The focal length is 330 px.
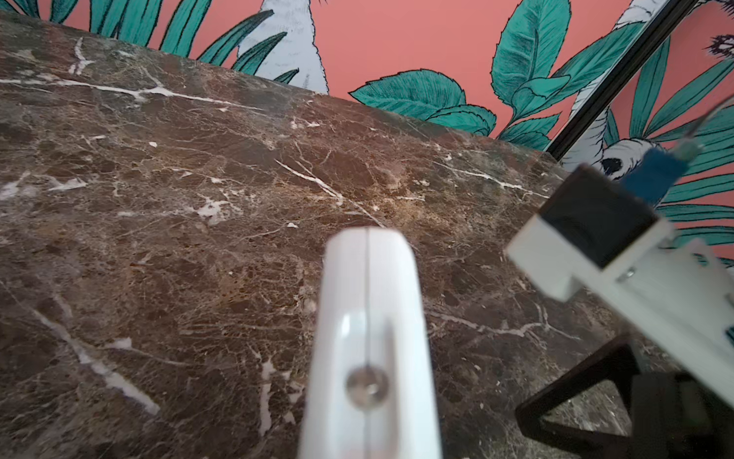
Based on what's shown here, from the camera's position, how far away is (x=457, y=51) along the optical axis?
0.563 m

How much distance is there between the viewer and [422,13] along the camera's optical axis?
1.650 ft

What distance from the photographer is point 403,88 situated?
0.578m

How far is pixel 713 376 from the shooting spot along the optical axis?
9.8 centimetres

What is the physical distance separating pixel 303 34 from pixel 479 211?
1.101 ft

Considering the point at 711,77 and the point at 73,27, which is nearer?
the point at 73,27

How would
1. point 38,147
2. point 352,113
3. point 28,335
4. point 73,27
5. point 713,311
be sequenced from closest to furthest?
1. point 713,311
2. point 28,335
3. point 38,147
4. point 73,27
5. point 352,113

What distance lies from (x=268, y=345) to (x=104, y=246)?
0.397ft

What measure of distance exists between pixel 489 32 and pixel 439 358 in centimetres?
52.5

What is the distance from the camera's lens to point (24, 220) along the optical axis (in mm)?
208

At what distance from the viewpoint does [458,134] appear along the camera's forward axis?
599 millimetres

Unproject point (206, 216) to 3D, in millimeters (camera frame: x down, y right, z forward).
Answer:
(-9, -126, 263)

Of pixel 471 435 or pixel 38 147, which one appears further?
pixel 38 147

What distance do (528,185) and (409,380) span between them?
59.0cm

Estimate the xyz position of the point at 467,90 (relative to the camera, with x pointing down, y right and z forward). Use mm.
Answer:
(-245, 190, 623)

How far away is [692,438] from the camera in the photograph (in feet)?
0.311

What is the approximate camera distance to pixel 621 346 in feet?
0.543

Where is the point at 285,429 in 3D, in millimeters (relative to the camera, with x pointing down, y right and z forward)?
(45, -20, 81)

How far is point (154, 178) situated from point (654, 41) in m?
0.878

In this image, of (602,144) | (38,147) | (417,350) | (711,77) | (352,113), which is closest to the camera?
(417,350)

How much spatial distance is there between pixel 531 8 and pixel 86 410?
0.711 meters

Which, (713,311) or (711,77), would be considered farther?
(711,77)

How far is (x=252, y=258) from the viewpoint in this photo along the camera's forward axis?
254 millimetres
